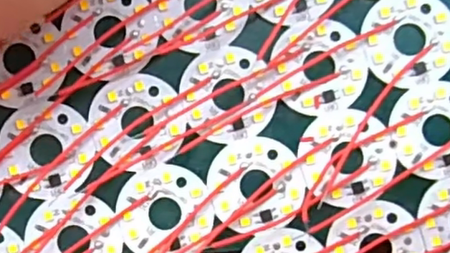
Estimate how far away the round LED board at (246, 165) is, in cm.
18.3
